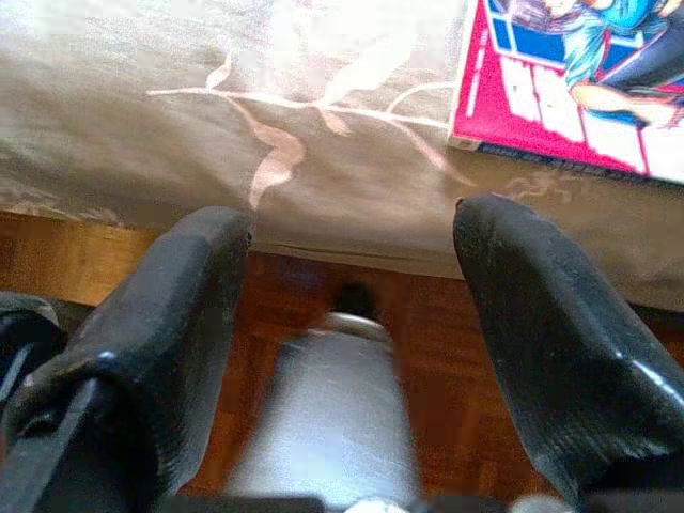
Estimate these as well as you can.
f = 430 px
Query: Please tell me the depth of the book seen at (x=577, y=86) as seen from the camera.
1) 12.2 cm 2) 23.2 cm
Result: 2
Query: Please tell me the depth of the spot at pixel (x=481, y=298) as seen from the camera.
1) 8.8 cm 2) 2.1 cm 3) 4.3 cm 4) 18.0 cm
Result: 1
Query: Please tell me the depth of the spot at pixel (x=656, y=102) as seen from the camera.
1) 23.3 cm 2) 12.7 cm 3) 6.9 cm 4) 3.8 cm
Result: 1
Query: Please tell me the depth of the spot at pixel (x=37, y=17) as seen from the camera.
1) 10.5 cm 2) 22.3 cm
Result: 2
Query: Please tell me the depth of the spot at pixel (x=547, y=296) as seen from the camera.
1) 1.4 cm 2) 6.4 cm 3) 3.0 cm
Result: 2
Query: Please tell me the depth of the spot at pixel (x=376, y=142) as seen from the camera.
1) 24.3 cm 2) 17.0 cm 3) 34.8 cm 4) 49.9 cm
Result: 1
